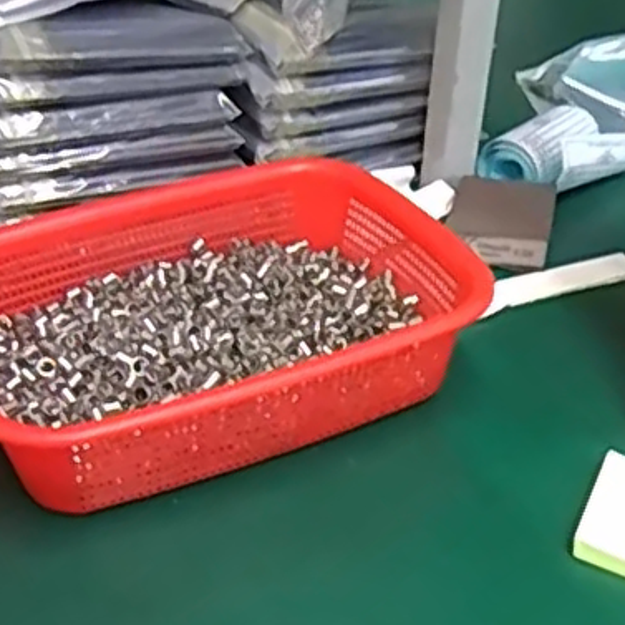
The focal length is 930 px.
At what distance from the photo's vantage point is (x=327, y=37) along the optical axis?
0.67m

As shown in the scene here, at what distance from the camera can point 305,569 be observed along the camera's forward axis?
44.5cm

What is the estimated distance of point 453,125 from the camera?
2.384ft

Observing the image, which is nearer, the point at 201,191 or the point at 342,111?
the point at 201,191

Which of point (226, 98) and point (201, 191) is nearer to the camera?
point (201, 191)

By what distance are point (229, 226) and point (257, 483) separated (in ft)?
0.69

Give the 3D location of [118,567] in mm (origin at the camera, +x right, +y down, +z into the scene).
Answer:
(-94, 123, 440)

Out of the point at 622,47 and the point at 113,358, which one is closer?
the point at 113,358

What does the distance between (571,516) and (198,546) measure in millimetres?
180

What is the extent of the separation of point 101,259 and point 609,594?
35.2 cm

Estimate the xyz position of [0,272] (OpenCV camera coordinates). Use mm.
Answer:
(-192, -25, 553)

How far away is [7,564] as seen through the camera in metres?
0.44

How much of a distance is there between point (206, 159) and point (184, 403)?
0.30 m

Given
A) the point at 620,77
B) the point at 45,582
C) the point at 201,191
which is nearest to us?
the point at 45,582

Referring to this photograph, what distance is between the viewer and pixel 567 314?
2.045ft

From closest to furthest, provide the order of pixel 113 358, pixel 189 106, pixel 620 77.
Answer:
pixel 113 358 → pixel 189 106 → pixel 620 77

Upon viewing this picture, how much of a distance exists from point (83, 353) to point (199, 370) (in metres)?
0.07

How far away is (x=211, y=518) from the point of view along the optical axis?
0.46 metres

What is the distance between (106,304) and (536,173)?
36.0 cm

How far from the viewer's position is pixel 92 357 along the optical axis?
0.48 m

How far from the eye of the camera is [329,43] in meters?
0.67

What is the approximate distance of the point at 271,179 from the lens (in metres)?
0.62

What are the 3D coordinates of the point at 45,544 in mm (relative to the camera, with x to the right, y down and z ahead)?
(-132, 115, 447)
